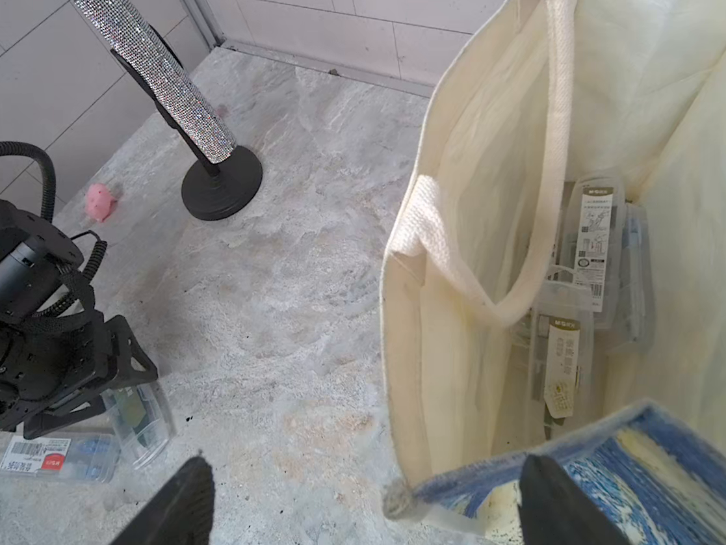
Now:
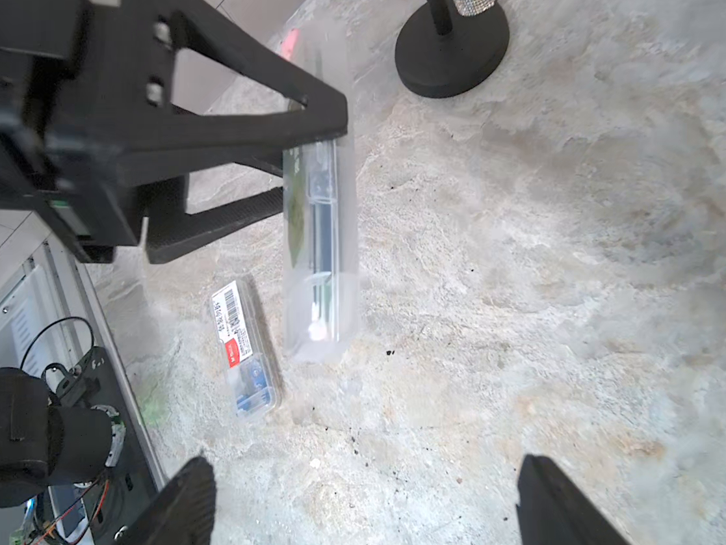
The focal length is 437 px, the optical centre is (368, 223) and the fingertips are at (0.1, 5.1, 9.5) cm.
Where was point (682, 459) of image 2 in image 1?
[382, 420]
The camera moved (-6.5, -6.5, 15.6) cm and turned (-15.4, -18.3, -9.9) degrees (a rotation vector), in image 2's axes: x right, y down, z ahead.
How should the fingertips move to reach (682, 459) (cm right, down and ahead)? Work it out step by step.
Same point in image 1: (382, 420)
Lens distortion: small
Without the rotation = (382, 420) rotated by (15.4, 18.3, 9.9) degrees = (497, 308)
Parallax in x = 497 − 682 = -185 px
Pixels from centre = 497 − 368 = 129 px
Depth = (focal length × move right − pixels from centre × move ahead) / parallax = (437 × (-6.5) − 129 × 15.6) / (-185) = (-2840.5 − 2012.4) / (-185) = -4852.9 / (-185) = 26.2 cm
Right of the camera ≈ 18.9 cm
Down from the camera ≈ 13.2 cm
From the fingertips = (right, down, depth) − fingertips = (18.9, 13.2, 26.2) − (0.1, 5.1, 9.5) = (18.8, 8.1, 16.7) cm
Between the fingers? no
